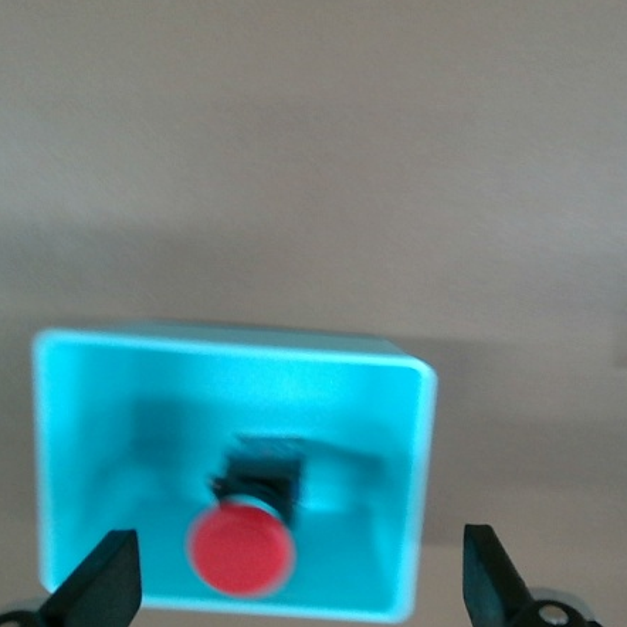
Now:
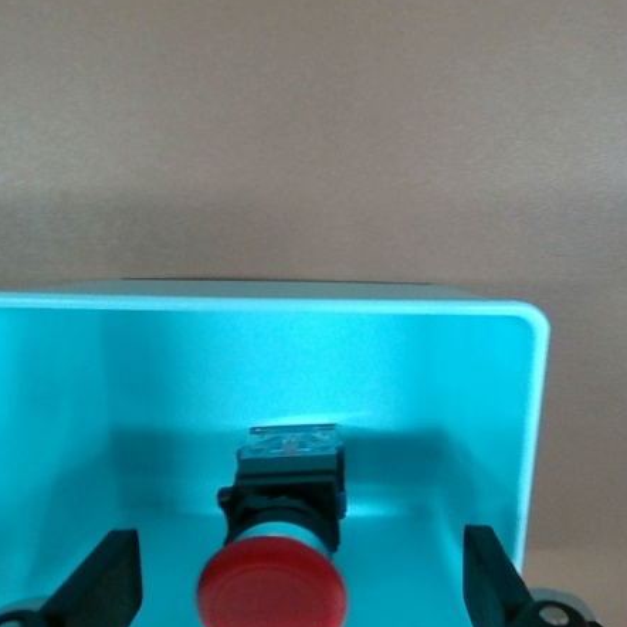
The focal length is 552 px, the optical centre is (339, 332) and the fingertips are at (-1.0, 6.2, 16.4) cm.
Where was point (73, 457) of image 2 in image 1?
[111, 451]
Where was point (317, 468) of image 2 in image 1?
[282, 468]
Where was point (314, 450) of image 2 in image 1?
[282, 455]
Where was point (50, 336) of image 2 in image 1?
[106, 364]
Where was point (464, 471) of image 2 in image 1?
[388, 480]
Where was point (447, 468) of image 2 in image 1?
[379, 476]
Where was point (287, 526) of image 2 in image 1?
[256, 502]
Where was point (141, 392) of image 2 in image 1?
[162, 406]
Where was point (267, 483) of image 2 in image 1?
[246, 474]
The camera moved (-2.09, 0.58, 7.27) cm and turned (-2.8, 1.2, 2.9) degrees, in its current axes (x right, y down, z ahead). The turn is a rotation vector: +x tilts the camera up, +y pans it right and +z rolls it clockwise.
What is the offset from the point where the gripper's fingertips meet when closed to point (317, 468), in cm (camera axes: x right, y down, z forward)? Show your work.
Same point in image 1: (282, 468)
Lens distortion: small
Corrected for the turn = (282, 468) rotated by (2.8, -1.2, -2.9) degrees = (277, 443)
Parallax in x = 277 - 317 = -40 px
Pixels from centre = 277 - 339 = -62 px
Depth = (focal length * move right - pixels from centre * move ahead) / parallax = (552 * (-2.09) - (-62) * 7.27) / (-40) = (-1153.68 - (-450.74)) / (-40) = -702.94 / (-40) = 17.6 cm
Right of the camera = (x - centre x) * depth / focal length = (317 - 339) * 17.6 / 552 = -0.7 cm
Down from the camera = (y - centre y) * depth / focal length = (468 - 332) * 17.6 / 552 = 4.3 cm
From the fingertips = (right, down, depth) - fingertips = (-0.7, 4.3, 17.6) - (-1.0, 6.2, 16.4) = (0.3, -1.9, 1.2) cm
Between the fingers? maybe
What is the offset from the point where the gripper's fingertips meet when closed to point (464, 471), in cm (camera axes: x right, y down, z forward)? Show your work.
Same point in image 1: (388, 480)
Lens distortion: small
Corrected for the turn = (388, 480) rotated by (2.8, -1.2, -2.9) degrees = (383, 449)
Parallax in x = 383 - 464 = -81 px
Pixels from centre = 383 - 339 = 44 px
Depth = (focal length * move right - pixels from centre * move ahead) / parallax = (552 * (-2.09) - 44 * 7.27) / (-81) = (-1153.68 - 319.88) / (-81) = -1473.56 / (-81) = 18.2 cm
Right of the camera = (x - centre x) * depth / focal length = (464 - 339) * 18.2 / 552 = 4.1 cm
Down from the camera = (y - centre y) * depth / focal length = (471 - 332) * 18.2 / 552 = 4.6 cm
From the fingertips = (right, down, depth) - fingertips = (4.1, 4.6, 18.2) - (-1.0, 6.2, 16.4) = (5.1, -1.6, 1.8) cm
Between the fingers? no
